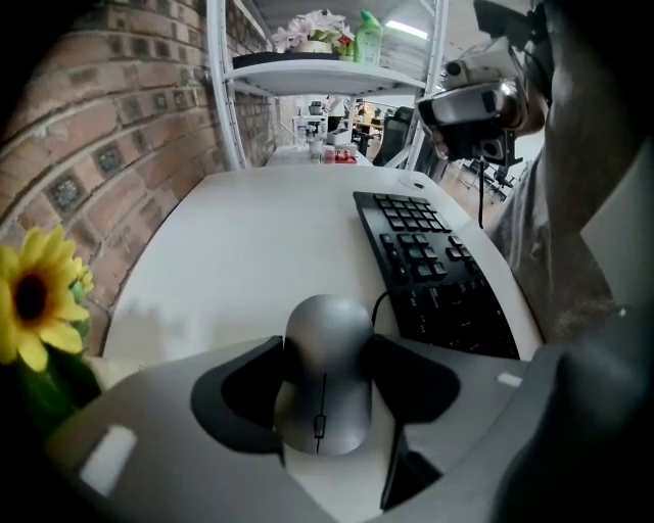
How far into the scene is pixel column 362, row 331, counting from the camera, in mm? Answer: 90 mm
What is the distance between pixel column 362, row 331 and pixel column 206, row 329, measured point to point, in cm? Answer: 13.0 cm
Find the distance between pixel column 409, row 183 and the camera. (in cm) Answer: 30.7 cm
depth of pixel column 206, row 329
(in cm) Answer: 10.9 cm
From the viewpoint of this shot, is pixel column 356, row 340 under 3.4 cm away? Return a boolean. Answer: False
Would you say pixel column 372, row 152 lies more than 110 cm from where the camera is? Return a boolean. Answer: True
